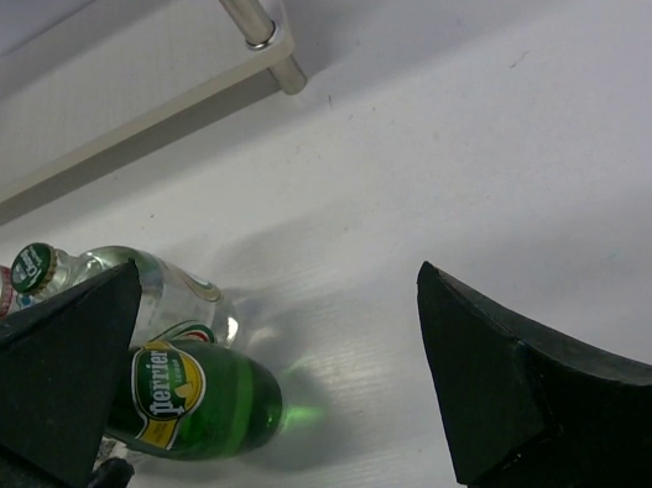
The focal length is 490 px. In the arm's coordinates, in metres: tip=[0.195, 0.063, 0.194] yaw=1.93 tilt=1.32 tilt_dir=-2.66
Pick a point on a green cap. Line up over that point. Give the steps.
Green cap: pixel (34, 265)
Where the gripper would land: (414, 359)
Error right in the image: about -0.149 m
Error up in the image: about 0.032 m
Image right, in the arm's axes = (cos(yaw), sin(yaw)) = (cos(1.93), sin(1.93)) = (-0.352, 0.936)
Image up, in the arm's axes = (-sin(yaw), cos(yaw)) = (-0.936, -0.352)
Move = error right * image right + error up * image up = -0.149 * (-0.352, 0.936) + 0.032 * (-0.936, -0.352) = (0.022, -0.151) m
Target = tip + move = (0.195, 0.063) + (0.022, -0.151) = (0.217, -0.088) m
Distance to move = sqrt(0.022^2 + (-0.151)^2) = 0.153 m
Already lined up (within 0.02 m)? 0.153 >= 0.02, so no
